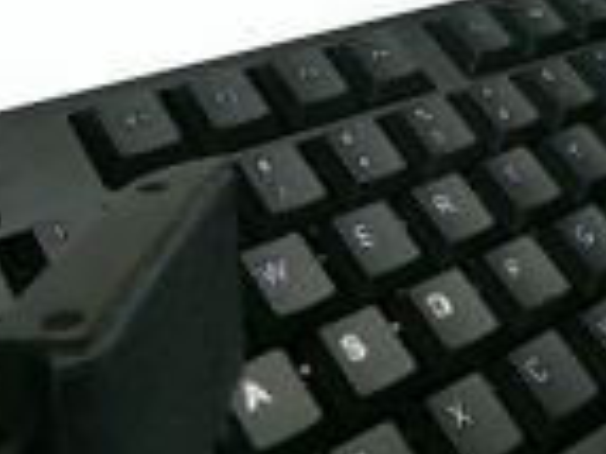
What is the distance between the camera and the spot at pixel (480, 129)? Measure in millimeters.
199 mm
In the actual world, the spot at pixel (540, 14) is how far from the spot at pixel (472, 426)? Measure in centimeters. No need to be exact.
11 cm
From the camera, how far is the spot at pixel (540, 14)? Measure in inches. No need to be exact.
9 in
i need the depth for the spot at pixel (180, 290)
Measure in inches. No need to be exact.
3 in
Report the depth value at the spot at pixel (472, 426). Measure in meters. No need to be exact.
0.15 m
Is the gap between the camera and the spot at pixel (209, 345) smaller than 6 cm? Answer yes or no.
no
